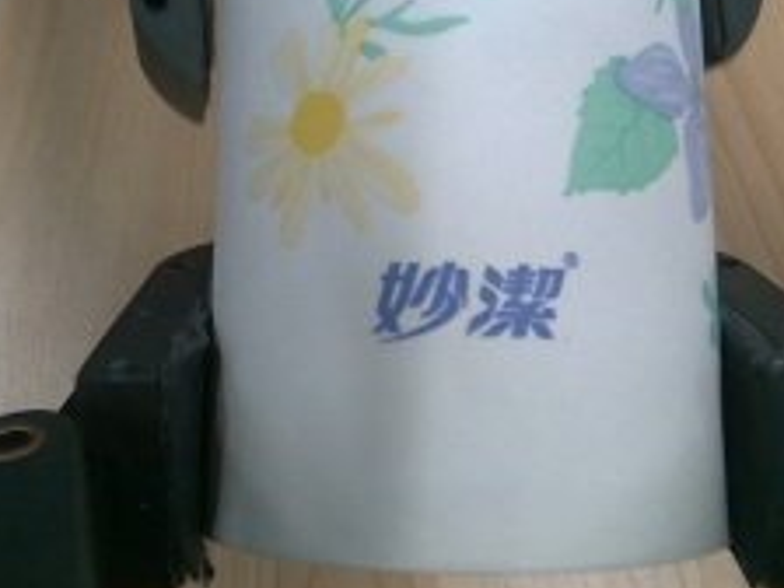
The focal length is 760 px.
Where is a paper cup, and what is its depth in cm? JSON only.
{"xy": [460, 183], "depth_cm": 6.7}
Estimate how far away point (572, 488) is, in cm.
6.7
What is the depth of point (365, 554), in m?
0.068
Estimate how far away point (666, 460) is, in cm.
7.1
